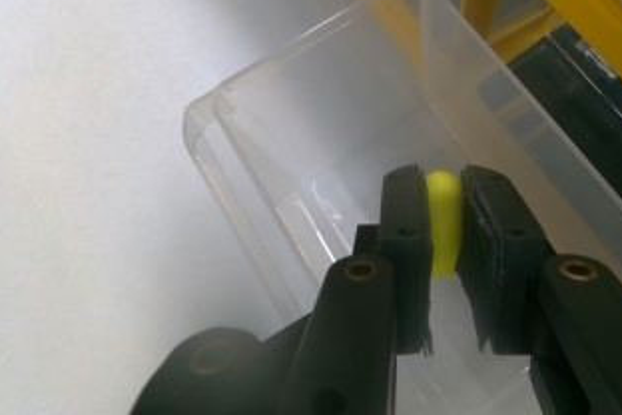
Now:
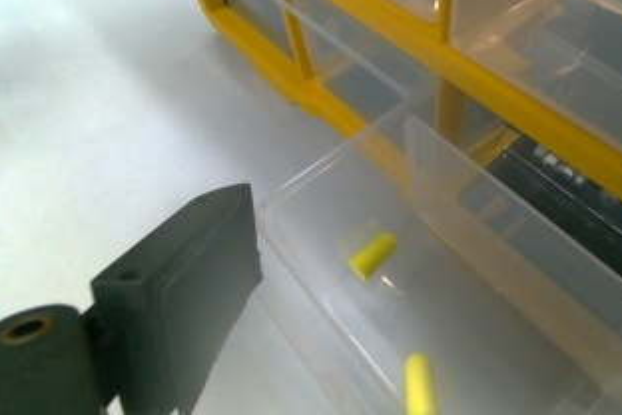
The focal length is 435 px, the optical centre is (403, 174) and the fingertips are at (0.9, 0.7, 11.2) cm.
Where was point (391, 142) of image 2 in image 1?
[408, 9]
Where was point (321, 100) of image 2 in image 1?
out of view
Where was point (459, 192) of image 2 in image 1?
[479, 83]
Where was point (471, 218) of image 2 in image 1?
[489, 115]
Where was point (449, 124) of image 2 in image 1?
out of view
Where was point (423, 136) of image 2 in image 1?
[442, 13]
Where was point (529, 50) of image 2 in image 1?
out of view
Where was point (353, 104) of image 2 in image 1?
out of view
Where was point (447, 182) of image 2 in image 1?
[467, 69]
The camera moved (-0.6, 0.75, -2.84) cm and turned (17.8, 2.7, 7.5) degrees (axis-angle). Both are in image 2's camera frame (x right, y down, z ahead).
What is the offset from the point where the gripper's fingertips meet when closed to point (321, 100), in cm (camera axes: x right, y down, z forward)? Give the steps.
Same point in image 1: out of view, so can't triangulate
Depth by eye: about 27.4 cm
Right of the camera = (x - centre x) * depth / focal length = (321 - 403) * 27.4 / 435 = -5.2 cm
Down from the camera = (y - centre y) * depth / focal length = (100 - 174) * 27.4 / 435 = -4.7 cm
Offset = (right, down, depth) - fingertips = (-5.2, -4.7, 27.4) - (0.9, 0.7, 11.2) = (-6.1, -5.4, 16.2) cm
Would closing now pinch that exact spot? no
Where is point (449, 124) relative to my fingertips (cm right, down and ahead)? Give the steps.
Same point in image 1: out of view, so can't triangulate
Depth by eye: about 18.9 cm
Right of the camera = (x - centre x) * depth / focal length = (449 - 403) * 18.9 / 435 = 2.0 cm
Down from the camera = (y - centre y) * depth / focal length = (124 - 174) * 18.9 / 435 = -2.2 cm
Offset = (right, down, depth) - fingertips = (2.0, -2.2, 18.9) - (0.9, 0.7, 11.2) = (1.1, -2.9, 7.7) cm
Would closing now pinch that exact spot? no
